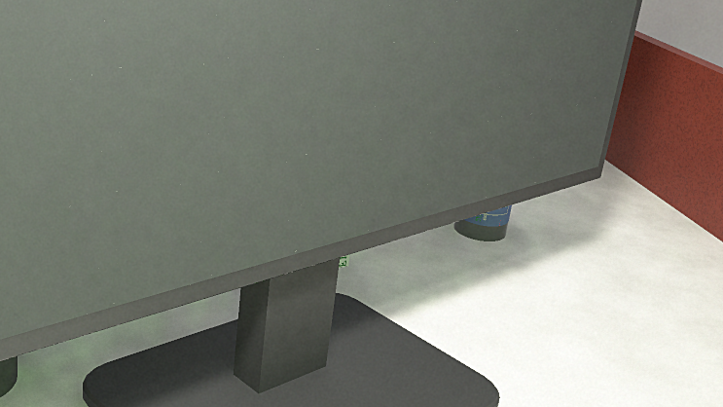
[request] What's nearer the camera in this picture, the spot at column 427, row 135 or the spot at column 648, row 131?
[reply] The spot at column 427, row 135 is nearer the lens.
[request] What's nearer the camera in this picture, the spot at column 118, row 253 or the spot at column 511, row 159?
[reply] The spot at column 118, row 253 is nearer the lens.
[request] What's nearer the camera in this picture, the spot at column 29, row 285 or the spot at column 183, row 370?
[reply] The spot at column 29, row 285 is nearer the lens.
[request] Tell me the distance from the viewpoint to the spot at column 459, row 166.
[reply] About 601 millimetres.
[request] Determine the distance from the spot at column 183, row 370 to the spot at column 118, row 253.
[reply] About 158 millimetres, straight-line.
